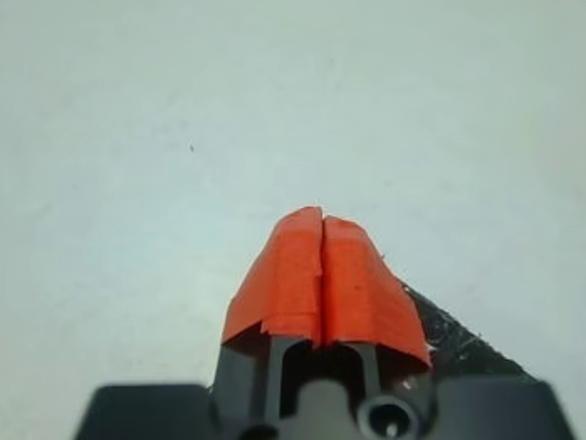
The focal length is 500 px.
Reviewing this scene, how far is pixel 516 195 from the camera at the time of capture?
0.22 metres

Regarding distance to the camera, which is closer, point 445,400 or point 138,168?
point 445,400

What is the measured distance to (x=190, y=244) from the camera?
0.17 meters

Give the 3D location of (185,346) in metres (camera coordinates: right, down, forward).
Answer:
(-0.030, 0.035, 0.138)

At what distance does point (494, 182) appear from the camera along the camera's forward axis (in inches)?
8.78

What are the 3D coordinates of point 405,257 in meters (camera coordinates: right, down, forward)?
(0.040, 0.013, 0.178)

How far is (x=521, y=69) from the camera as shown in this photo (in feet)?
1.07

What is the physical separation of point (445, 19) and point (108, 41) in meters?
0.23

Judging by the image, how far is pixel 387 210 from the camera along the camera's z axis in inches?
7.74

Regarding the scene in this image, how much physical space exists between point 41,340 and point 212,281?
1.92 inches

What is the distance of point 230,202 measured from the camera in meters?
0.19

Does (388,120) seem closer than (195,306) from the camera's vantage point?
No

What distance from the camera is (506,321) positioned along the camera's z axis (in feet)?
0.53

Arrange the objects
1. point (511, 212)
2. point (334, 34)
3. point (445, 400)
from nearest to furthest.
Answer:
point (445, 400), point (511, 212), point (334, 34)

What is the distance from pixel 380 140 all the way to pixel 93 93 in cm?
12.8

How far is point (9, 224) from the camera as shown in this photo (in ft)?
0.54

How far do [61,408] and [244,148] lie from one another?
0.13m

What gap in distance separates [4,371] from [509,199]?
193 mm

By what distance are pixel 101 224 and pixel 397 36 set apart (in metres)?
0.24

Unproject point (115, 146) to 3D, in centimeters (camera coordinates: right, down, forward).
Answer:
(-6.8, -2.8, 20.4)

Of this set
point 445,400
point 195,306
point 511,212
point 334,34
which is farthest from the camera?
point 334,34

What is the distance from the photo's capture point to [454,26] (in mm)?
368

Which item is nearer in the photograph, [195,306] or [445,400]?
[445,400]
